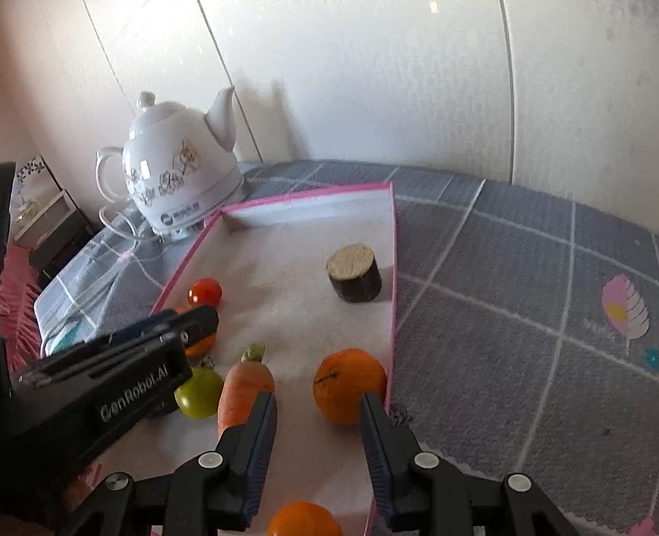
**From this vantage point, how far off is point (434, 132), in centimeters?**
33.3cm

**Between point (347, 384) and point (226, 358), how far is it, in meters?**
0.112m

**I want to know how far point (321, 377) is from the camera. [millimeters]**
148mm

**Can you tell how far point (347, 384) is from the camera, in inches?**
5.7in

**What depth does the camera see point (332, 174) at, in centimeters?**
40.1cm

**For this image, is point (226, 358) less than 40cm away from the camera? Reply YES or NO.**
YES

